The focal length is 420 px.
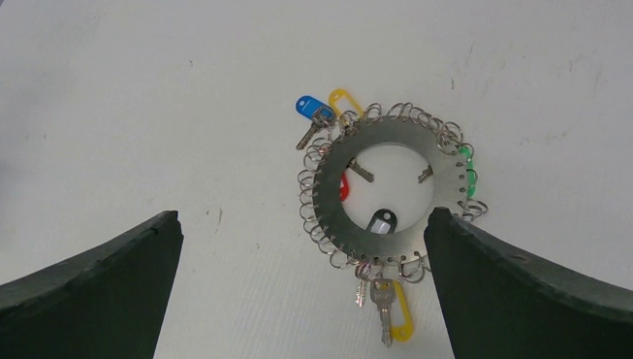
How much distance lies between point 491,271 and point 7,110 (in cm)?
74.0

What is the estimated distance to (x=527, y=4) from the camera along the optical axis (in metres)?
0.41

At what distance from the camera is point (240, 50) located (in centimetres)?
50.7

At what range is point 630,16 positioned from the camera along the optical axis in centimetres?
37.5

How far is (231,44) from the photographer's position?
516 millimetres

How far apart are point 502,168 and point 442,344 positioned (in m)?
0.15

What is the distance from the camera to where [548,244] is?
1.092ft

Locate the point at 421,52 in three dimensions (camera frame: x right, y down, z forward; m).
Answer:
(0.108, -0.130, 0.429)

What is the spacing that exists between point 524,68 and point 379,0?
17.7 cm

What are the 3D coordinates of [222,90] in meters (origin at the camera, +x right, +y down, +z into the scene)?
(-0.112, -0.106, 0.493)

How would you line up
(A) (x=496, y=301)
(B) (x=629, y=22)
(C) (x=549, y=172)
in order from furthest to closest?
(B) (x=629, y=22), (C) (x=549, y=172), (A) (x=496, y=301)

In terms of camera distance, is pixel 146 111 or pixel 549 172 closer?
pixel 549 172

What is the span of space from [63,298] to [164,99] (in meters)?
0.48

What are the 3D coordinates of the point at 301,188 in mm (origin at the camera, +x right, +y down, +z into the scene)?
(-15, 9, 416)

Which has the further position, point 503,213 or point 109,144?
point 109,144

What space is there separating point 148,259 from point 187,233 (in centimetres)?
33.6

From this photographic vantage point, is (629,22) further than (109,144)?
No

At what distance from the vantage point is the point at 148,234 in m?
0.12

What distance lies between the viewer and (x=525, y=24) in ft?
1.33

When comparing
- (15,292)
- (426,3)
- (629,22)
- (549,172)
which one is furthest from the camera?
(426,3)

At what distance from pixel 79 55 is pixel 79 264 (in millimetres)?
627

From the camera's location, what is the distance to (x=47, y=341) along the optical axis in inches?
2.83

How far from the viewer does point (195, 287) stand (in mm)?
414
